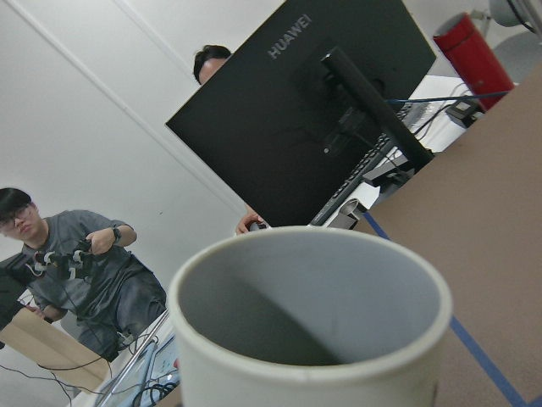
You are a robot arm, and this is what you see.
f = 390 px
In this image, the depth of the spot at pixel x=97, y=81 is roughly 2.29 meters.
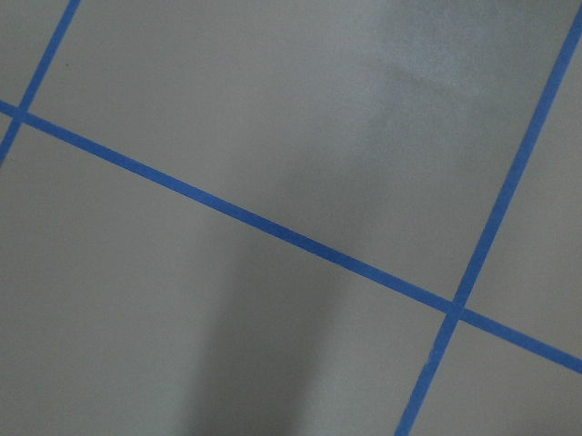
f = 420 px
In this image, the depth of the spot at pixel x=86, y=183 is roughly 0.36 meters.
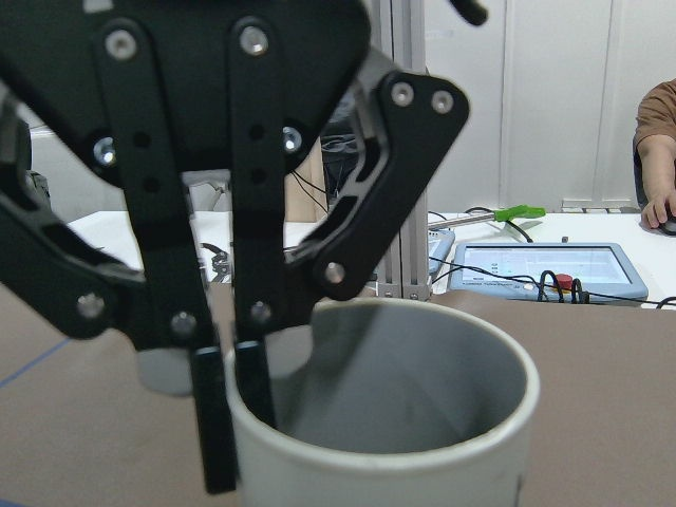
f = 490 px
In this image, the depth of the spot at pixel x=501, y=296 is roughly 0.78 meters.
